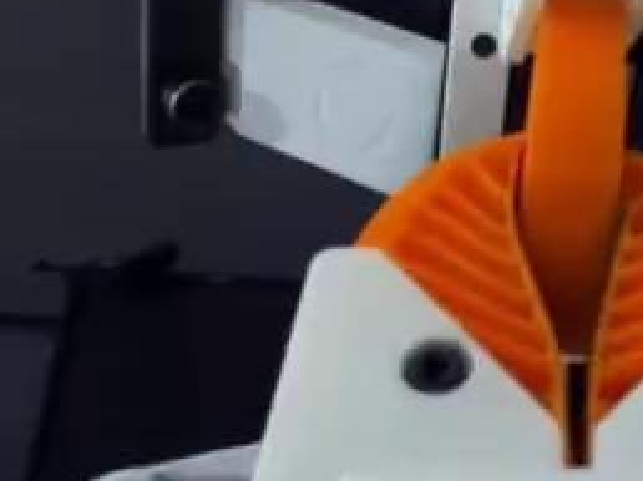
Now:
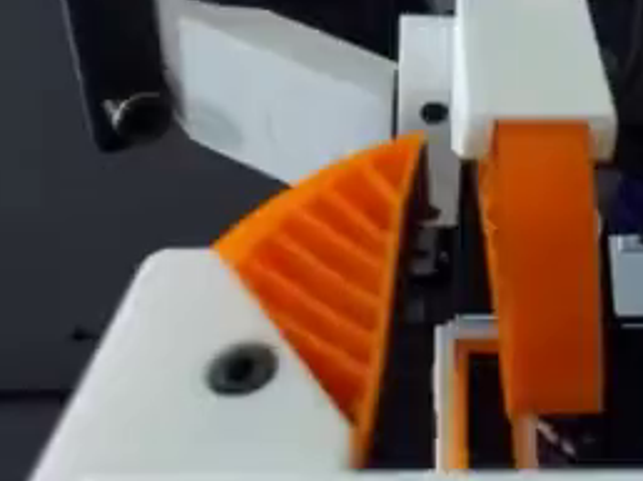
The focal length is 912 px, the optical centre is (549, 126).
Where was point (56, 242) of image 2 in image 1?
[25, 172]
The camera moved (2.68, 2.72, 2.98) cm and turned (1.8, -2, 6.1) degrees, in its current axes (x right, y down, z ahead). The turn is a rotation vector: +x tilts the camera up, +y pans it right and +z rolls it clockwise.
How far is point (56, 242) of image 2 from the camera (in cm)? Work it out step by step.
In image 1: (25, 172)
Lens distortion: small
Corrected for the turn = (25, 172) rotated by (-1.8, 2, -6.1) degrees = (74, 253)
Disparity in x = 74 - 56 = 18 px
Pixels from centre = 74 - 549 = -475 px
Depth = (focal length · move right - pixels from centre · move ahead) / disparity = (912 · 2.68 - (-475) · 2.98) / 18 = (2444.16 - (-1415.5)) / 18 = 3859.66 / 18 = 214.4 cm
